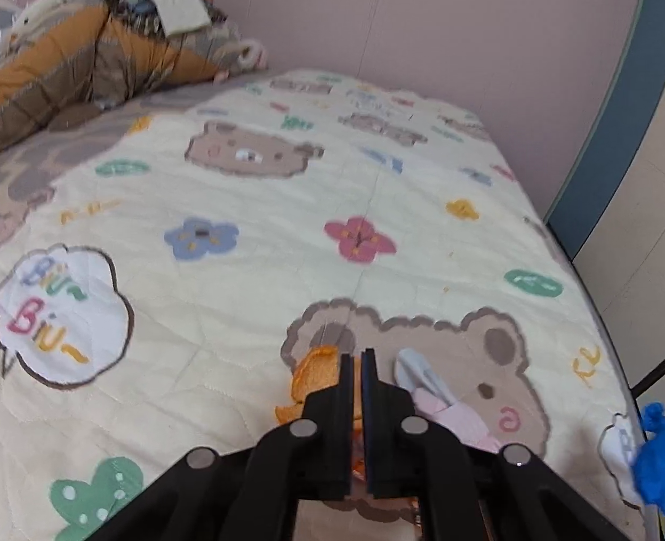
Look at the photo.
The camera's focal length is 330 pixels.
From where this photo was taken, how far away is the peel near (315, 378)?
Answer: The range from the camera to the peel near (315, 378) is 201 mm.
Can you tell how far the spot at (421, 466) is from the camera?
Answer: Measured from the camera, the spot at (421, 466) is 64 mm away.
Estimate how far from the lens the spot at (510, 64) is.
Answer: The spot at (510, 64) lies at roughly 1135 mm from the camera.
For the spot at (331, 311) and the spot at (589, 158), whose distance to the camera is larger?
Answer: Looking at the spot at (331, 311) and the spot at (589, 158), the one further back is the spot at (589, 158).
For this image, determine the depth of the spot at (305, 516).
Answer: In camera coordinates, the spot at (305, 516) has a depth of 151 mm.
